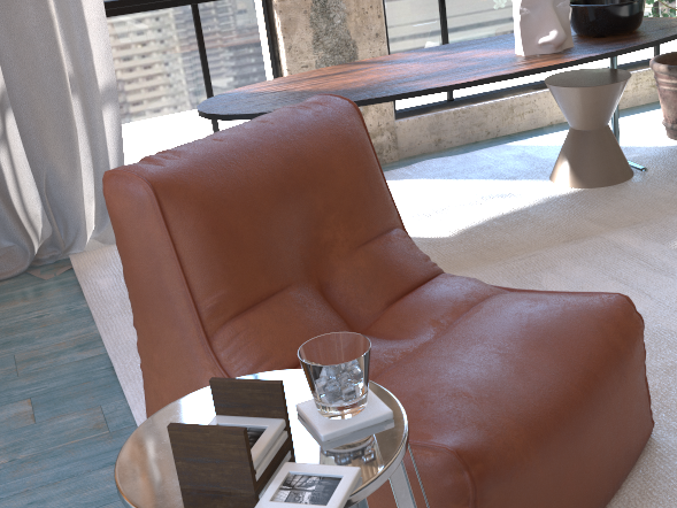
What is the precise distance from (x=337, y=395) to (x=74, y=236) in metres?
2.78

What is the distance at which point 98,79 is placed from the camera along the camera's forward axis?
379 centimetres

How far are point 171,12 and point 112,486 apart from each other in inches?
90.6

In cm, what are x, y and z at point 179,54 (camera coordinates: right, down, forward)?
(-64, -80, 416)

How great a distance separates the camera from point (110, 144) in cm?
388

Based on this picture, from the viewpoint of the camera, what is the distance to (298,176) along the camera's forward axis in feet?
7.03

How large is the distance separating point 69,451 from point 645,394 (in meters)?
1.37

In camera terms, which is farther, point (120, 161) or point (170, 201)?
point (120, 161)

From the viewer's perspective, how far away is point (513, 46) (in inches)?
153

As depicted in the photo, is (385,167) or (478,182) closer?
(478,182)

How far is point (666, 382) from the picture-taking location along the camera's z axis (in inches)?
95.4

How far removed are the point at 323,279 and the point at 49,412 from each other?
97 cm

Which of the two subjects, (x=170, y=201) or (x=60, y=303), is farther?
(x=60, y=303)

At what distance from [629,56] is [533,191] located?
143cm

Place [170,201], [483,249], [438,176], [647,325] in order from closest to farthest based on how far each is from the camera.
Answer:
[170,201] < [647,325] < [483,249] < [438,176]

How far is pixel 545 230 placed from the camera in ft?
11.4

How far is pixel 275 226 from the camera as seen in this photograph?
2.08 meters

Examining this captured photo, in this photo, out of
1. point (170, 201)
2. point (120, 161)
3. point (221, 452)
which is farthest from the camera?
point (120, 161)

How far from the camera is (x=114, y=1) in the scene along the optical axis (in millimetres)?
4009

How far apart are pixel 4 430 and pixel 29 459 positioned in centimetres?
19

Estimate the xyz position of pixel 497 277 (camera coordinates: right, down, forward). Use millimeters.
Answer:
(492, 73, 3135)

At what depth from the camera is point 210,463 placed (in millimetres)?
1158

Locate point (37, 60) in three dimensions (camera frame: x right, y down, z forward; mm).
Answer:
(-1040, -672, 3620)
